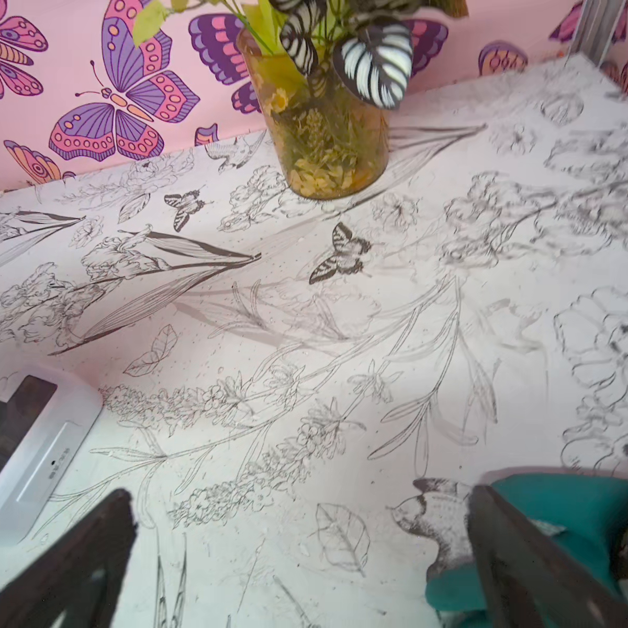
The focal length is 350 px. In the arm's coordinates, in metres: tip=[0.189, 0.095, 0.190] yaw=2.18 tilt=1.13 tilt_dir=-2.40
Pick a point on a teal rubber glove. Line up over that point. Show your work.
Teal rubber glove: pixel (567, 507)
Where the gripper would land: (373, 562)
Gap right in the image ~ 0.123 m
Gap up in the image ~ 0.025 m
Image right, in the arm's axes = (cos(yaw), sin(yaw)) = (cos(2.18), sin(2.18)) = (-0.572, 0.820)
Image up, in the arm's axes = (-sin(yaw), cos(yaw)) = (-0.820, -0.572)
Move = gap right * image right + gap up * image up = 0.123 * (-0.572, 0.820) + 0.025 * (-0.820, -0.572) = (-0.091, 0.087) m
New position = tip + move = (0.189, 0.095) + (-0.091, 0.087) = (0.098, 0.182) m
Length of the move = sqrt((-0.091)**2 + 0.087**2) = 0.126 m
Lined up to begin with (within 0.02 m)? 0.126 >= 0.02, so no
